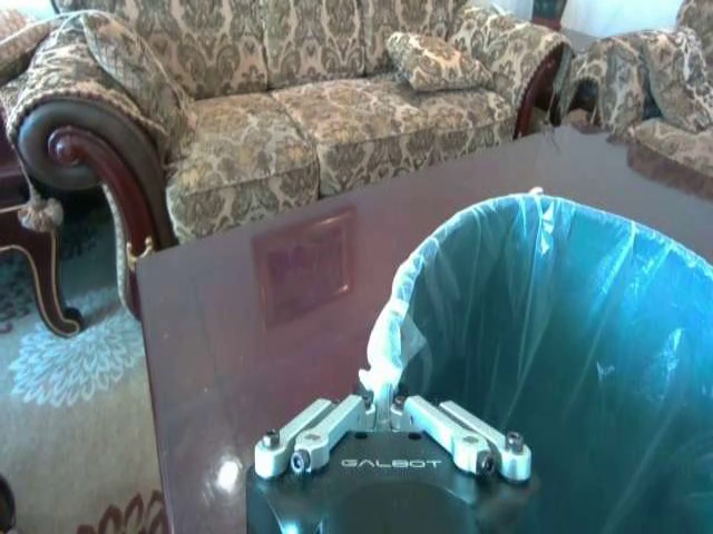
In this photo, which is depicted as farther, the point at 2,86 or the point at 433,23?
the point at 433,23

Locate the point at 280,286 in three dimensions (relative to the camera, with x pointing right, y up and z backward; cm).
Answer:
(-17.4, -2.3, -77.4)

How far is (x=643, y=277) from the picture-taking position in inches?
10.25

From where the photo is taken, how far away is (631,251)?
264 millimetres

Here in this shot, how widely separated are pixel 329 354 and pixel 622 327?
18.44 inches

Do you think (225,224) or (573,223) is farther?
(225,224)

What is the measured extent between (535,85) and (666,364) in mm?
1884

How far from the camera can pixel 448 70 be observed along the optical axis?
68.96 inches

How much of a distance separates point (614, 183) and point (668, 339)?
44.21 inches

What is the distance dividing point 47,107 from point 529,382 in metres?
1.24

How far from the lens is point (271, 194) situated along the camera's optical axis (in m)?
1.31

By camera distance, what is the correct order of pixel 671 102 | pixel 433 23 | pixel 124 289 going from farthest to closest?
pixel 433 23, pixel 671 102, pixel 124 289

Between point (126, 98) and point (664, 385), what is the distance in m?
1.37

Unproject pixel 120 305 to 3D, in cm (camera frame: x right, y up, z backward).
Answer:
(-94.0, -9.8, -140.5)

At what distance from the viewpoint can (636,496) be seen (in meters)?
0.27

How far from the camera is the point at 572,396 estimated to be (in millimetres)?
302

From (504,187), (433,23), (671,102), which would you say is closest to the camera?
(504,187)

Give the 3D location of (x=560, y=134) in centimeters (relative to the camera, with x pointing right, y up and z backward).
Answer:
(78.3, 40.7, -141.8)

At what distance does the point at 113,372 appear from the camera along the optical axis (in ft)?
4.01

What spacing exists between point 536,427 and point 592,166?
1172 mm

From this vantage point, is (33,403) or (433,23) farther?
(433,23)

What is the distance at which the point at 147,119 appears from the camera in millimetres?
1157

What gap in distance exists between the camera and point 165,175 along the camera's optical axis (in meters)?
1.20
